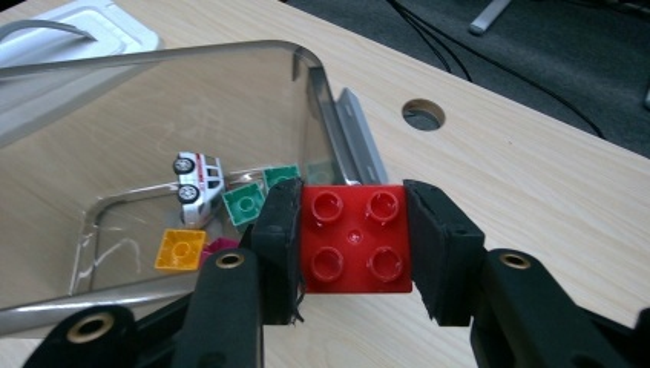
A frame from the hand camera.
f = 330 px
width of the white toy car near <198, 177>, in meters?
The width of the white toy car near <198, 177> is 0.036 meters.
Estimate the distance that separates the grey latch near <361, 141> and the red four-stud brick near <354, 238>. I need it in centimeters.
The distance separating the grey latch near <361, 141> and the red four-stud brick near <354, 238> is roughly 12.8 centimeters.
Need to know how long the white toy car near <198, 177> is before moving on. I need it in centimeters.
The real-world length of the white toy car near <198, 177> comes to approximately 5.7 centimeters.
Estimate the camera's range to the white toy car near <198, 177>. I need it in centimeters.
In this image, the depth of the white toy car near <198, 177> is roughly 27.3 centimeters.
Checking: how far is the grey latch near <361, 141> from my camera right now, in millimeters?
The grey latch near <361, 141> lies at roughly 215 millimeters from the camera.
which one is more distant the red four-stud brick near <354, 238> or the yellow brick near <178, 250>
Between the yellow brick near <178, 250> and the red four-stud brick near <354, 238>, the one that lies farther from the camera is the yellow brick.
